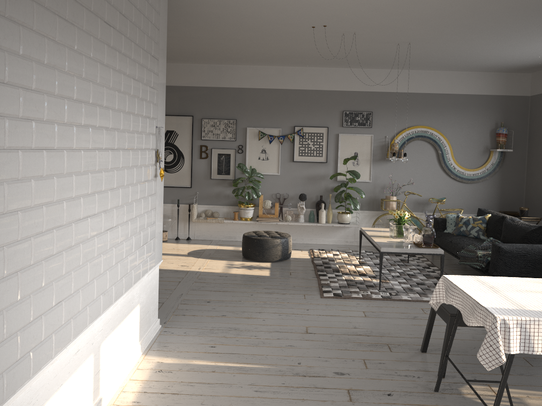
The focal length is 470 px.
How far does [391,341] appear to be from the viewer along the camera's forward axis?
4100 millimetres

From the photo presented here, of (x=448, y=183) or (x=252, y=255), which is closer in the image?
(x=252, y=255)

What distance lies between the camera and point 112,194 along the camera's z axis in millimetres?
2854

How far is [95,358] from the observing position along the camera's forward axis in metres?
2.81

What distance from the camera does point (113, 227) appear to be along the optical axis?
292cm

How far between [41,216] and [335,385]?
88.1 inches

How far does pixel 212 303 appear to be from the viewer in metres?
4.90

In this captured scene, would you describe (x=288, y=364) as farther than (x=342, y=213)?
No

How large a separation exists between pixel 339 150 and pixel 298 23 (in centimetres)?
317

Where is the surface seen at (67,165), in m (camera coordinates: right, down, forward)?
(-0.96, -0.18, 2.24)

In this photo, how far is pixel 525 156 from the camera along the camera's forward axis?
7.94 metres

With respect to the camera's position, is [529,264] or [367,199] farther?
[367,199]

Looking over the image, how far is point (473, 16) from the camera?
4.67 m

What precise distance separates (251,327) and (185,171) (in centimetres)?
433

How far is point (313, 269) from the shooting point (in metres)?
6.43

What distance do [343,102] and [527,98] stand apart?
307 centimetres

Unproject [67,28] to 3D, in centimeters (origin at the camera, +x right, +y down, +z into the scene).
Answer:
(-94, -81, 215)

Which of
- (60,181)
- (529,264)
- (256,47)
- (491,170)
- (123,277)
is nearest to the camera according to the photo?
(60,181)

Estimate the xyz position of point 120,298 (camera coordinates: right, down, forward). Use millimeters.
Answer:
(-975, 614, 3112)

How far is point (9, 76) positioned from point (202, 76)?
253 inches

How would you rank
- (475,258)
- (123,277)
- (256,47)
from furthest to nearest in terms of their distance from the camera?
(256,47) > (475,258) > (123,277)

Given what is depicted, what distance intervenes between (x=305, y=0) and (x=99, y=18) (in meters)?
2.39

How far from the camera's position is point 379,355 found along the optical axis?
3.81 metres
